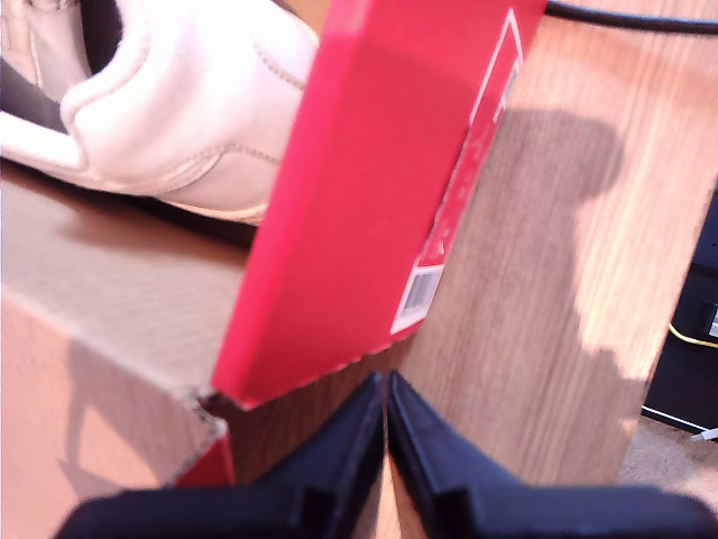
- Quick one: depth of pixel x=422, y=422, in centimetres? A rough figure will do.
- 10 cm or so.
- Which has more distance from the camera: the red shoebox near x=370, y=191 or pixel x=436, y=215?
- That would be pixel x=436, y=215.
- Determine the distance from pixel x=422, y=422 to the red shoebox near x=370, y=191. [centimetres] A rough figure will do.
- I get 5 cm.
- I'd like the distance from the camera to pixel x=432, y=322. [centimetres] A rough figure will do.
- Looks like 18 cm.
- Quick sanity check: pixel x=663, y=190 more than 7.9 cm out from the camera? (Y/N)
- Y
